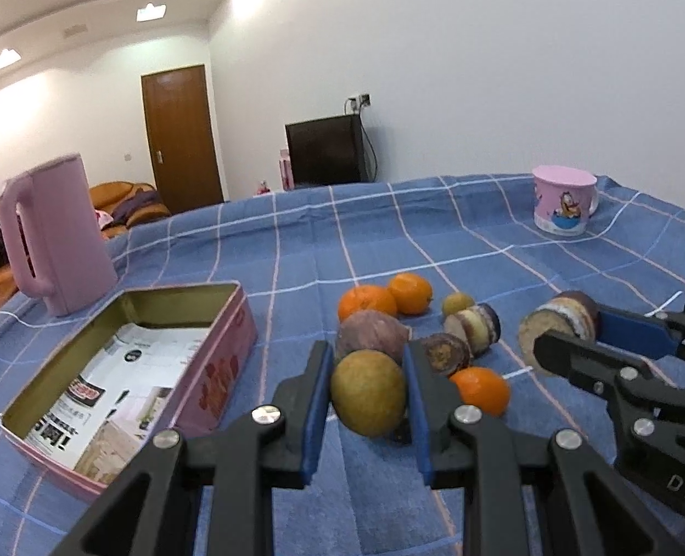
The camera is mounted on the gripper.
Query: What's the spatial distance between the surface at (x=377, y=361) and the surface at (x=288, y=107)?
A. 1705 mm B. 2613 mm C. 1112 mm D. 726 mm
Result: B. 2613 mm
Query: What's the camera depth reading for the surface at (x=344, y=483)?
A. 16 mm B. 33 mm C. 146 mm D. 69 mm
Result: C. 146 mm
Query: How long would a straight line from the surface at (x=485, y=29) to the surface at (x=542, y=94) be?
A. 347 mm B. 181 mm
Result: A. 347 mm
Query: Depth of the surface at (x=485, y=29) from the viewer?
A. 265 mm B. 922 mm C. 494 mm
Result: B. 922 mm
